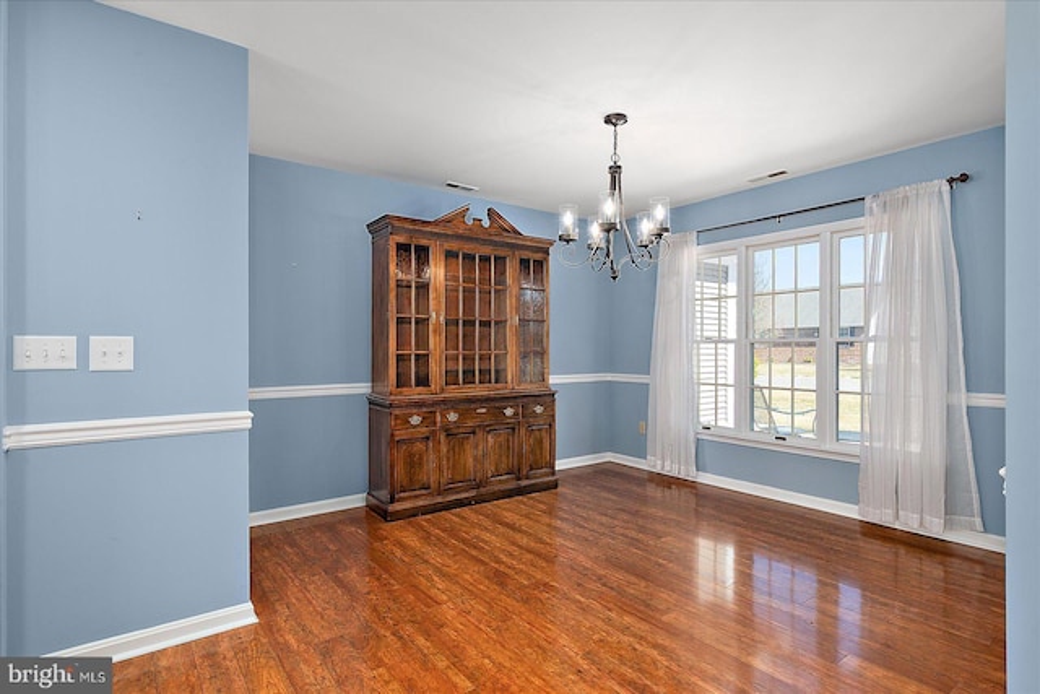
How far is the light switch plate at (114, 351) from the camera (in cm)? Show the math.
Edges: (89, 353), (134, 353)
Real span: about 18.5 cm
Span in pixels = 134 - 89 = 45 px
Focal length: about 550 px
Depth = focal length * real span / span in pixels = 550 * 18.5 / 45 = 226.1 cm
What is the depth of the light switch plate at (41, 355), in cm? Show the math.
Edges: (12, 352), (77, 352)
Real span: about 24.7 cm
Span in pixels = 77 - 12 = 65 px
Depth = focal length * real span / span in pixels = 550 * 24.7 / 65 = 209.0 cm
